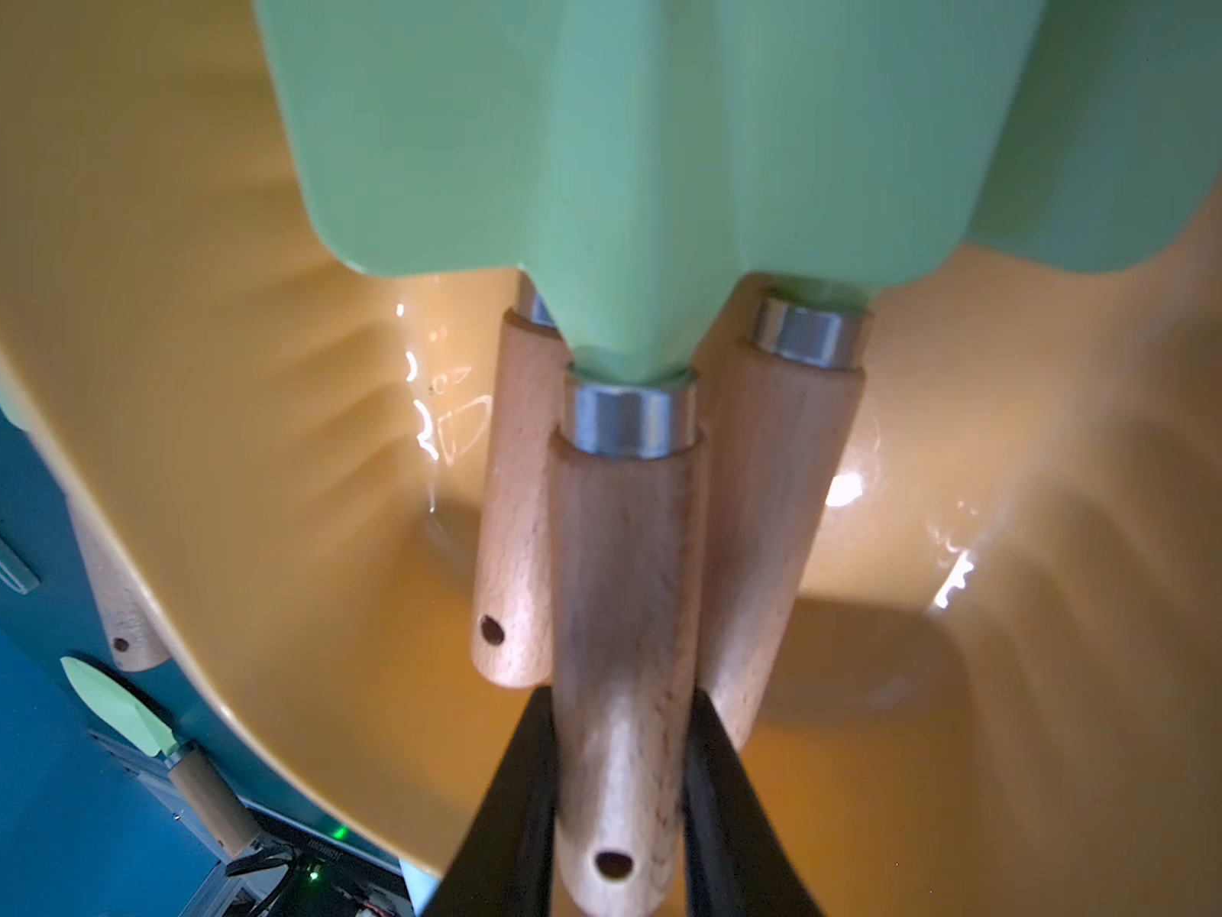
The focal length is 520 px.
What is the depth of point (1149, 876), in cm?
6.7
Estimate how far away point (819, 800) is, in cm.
11.7
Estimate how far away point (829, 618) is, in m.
0.123
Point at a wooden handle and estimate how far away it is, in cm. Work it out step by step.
Position in the image: (602, 632)
Edge pixels: (554, 675), (693, 675)
Size in pixels = 693 - 554 = 139 px
Actual size ~ 1.9 cm
Depth = focal length * actual size / size in pixels = 520 * 1.9 / 139 = 7.1 cm
